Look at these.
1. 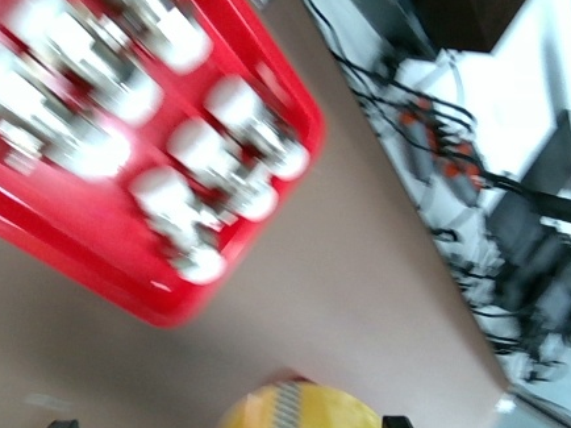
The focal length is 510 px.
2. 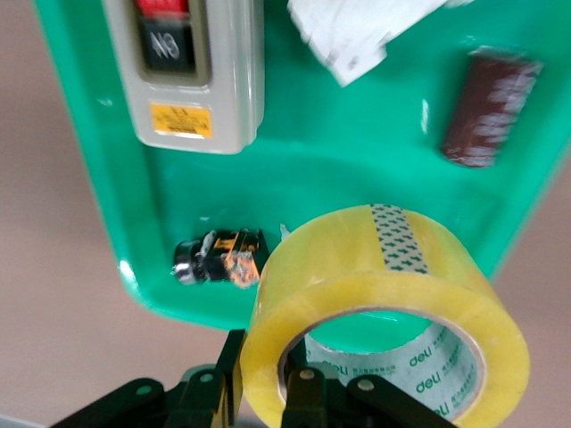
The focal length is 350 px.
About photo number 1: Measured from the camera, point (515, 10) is 57.1 cm away.
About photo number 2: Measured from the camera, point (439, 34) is 16.5 cm away.
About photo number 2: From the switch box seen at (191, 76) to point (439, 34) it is 11.9 cm.
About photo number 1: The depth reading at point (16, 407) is 43.1 cm.
